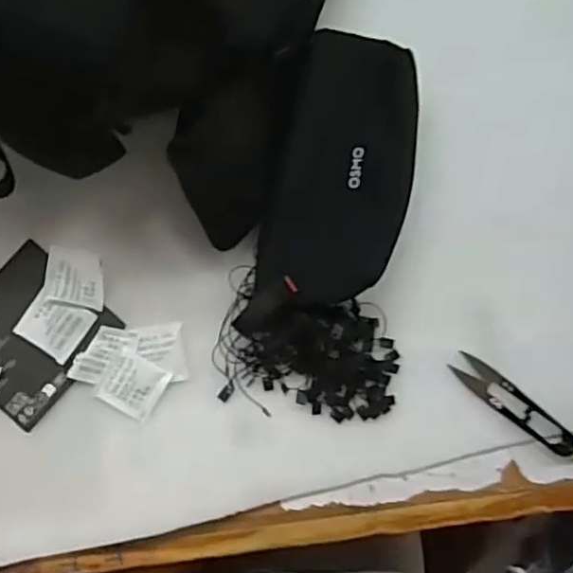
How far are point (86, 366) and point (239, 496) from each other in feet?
0.449

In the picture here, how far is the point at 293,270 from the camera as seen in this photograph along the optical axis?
1.343ft

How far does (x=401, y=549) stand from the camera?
0.593 meters

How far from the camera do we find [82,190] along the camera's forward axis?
0.425 metres

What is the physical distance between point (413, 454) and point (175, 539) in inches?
6.90

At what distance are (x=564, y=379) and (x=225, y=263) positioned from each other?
1.017ft

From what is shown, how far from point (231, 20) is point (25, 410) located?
284 millimetres

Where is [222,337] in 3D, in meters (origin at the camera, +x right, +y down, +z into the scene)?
(-0.044, 0.035, 0.430)

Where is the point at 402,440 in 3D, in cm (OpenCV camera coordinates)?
(8.0, 10.7, 44.1)

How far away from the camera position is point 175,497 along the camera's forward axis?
1.387 feet

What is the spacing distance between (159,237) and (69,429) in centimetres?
14.5

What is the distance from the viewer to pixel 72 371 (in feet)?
1.364

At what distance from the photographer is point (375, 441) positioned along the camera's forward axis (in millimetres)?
440

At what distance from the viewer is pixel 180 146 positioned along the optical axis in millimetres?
385

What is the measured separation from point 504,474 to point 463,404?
6.1cm

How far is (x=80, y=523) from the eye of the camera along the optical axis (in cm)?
41.9

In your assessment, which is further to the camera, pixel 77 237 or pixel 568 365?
pixel 568 365

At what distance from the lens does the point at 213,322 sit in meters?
0.430

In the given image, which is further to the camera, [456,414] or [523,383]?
[523,383]

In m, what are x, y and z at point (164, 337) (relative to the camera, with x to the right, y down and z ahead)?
(-0.083, 0.035, 0.425)

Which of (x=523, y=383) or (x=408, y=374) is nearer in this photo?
(x=408, y=374)
